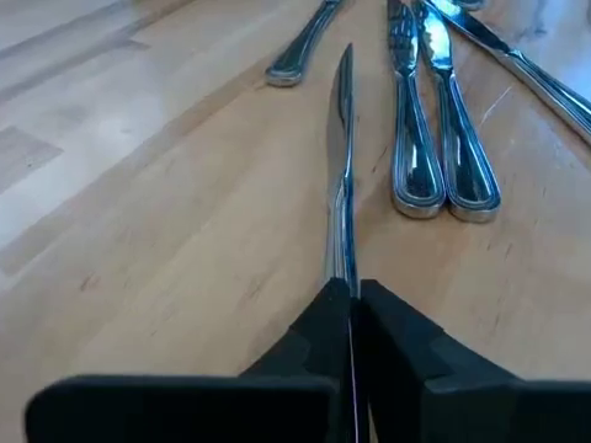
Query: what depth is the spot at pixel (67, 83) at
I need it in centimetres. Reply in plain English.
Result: Measured from the camera, the spot at pixel (67, 83) is 22.1cm away.
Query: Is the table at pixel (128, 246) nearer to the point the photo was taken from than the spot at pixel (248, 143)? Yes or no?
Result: Yes.
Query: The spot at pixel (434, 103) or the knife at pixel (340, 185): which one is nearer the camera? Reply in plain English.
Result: Comparing how far the spot at pixel (434, 103) and the knife at pixel (340, 185) are from the camera, the nearer is the knife at pixel (340, 185).
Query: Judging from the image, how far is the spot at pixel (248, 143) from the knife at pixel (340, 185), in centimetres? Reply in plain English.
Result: The distance from the spot at pixel (248, 143) to the knife at pixel (340, 185) is 4.8cm.
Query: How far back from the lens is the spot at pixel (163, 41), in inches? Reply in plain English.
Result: The distance between the lens and the spot at pixel (163, 41) is 9.6in.
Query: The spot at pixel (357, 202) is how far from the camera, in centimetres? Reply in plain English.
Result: In this image, the depth of the spot at pixel (357, 202) is roughly 15.7cm.
